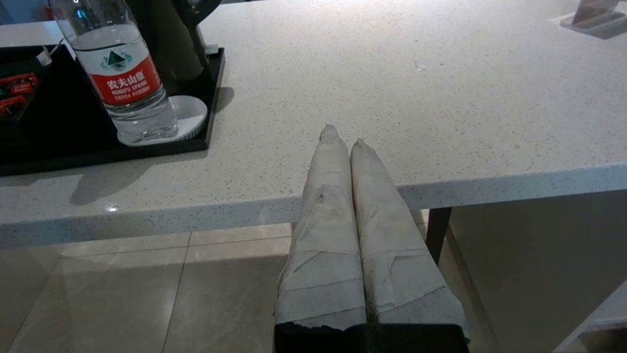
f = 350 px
Straight-line distance, the spot at [595, 136] to the bottle at [124, 82]: 484 millimeters.
Relative to the camera, the spot at [205, 304] is deeper than the bottle at [124, 82] by 872 millimeters.
The range from the camera to the spot at [33, 173] is 386 millimeters.
Along the camera's viewing axis, the spot at [221, 90] is 486 millimeters out.
